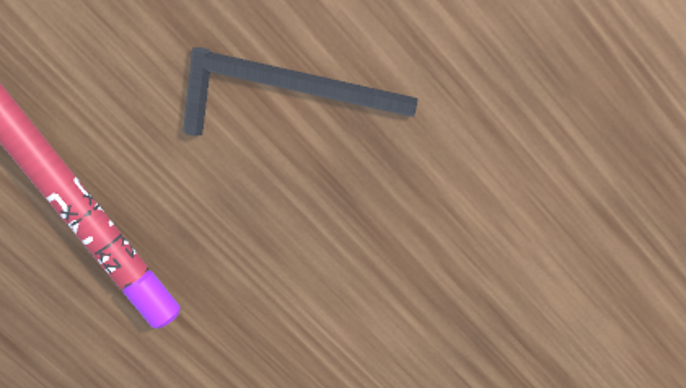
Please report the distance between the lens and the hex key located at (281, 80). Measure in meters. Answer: 0.193 m
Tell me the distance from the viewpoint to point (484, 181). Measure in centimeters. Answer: 19.9 cm
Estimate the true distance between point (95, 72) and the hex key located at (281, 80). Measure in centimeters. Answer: 4.1 cm
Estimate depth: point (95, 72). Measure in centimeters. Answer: 20.2 cm
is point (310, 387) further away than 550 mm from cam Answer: no
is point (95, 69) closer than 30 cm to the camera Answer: yes
